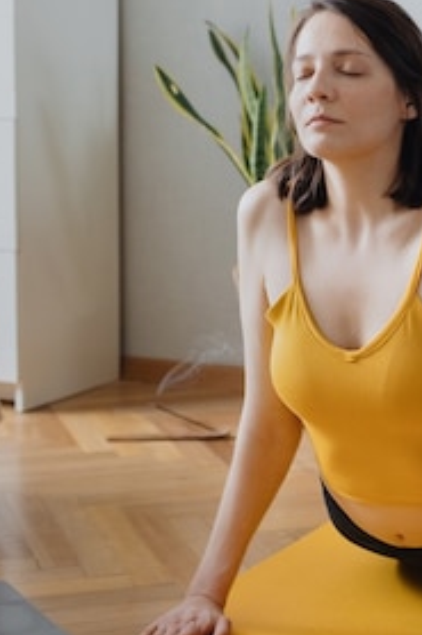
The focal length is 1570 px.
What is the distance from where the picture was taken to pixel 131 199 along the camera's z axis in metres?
3.91

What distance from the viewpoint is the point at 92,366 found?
3.86 metres

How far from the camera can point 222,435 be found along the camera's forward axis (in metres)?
3.37

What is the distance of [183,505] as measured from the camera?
2.84m

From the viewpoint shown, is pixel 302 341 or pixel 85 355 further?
pixel 85 355

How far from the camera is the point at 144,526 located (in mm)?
2708

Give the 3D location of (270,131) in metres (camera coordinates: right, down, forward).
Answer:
(0.13, -0.41, 3.48)

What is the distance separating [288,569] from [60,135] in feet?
5.20

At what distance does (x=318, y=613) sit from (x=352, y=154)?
0.66 meters

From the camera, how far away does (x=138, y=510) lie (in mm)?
2805

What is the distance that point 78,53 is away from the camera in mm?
3692

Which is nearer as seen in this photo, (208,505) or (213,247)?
(208,505)

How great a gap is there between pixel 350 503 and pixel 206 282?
1.75 m

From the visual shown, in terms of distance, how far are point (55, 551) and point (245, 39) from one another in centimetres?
151

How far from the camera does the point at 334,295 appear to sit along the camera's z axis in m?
1.99

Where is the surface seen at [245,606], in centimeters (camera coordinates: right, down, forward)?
(5, 40, 223)

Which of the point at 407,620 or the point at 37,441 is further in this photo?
the point at 37,441

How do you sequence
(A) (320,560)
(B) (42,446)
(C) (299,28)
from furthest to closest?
(B) (42,446)
(A) (320,560)
(C) (299,28)

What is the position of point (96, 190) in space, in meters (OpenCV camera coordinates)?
(-0.28, -0.31, 3.81)

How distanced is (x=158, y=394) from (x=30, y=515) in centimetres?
103

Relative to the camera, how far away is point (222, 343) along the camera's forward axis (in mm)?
3861

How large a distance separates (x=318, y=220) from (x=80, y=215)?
177 cm

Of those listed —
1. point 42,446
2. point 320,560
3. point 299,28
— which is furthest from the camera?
point 42,446
